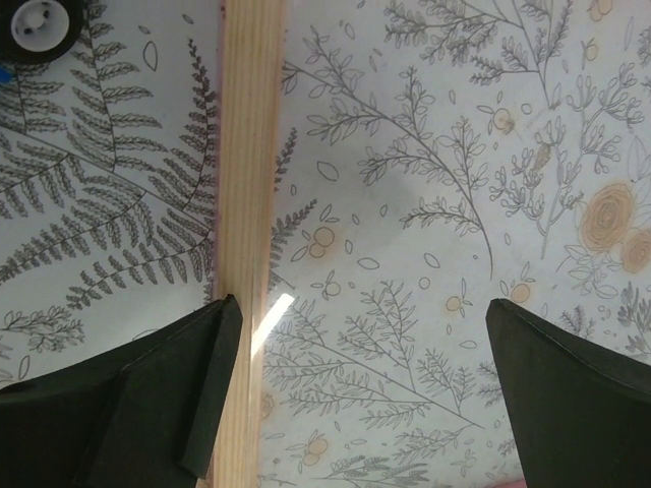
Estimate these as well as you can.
Prompt: If the end effector travels 0.01 metres straight along where it's pointed, does it stop short of the toy @ column 12, row 31? Return a boolean.
Response: True

Prompt: Which direction and how far sideways to align the fingertips with the toy @ column 12, row 31? [meters]
Response: Left 0.087 metres.

